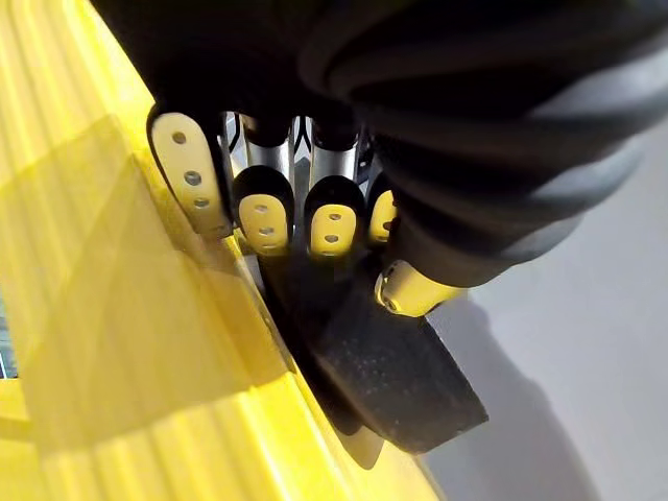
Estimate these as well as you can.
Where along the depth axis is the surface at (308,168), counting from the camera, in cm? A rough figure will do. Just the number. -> 14
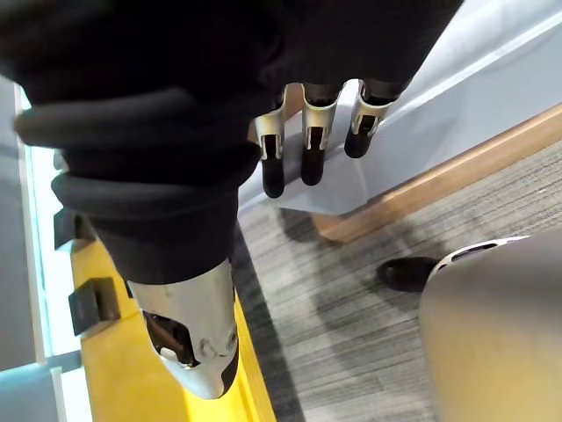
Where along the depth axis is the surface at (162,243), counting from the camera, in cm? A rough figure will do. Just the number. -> 7
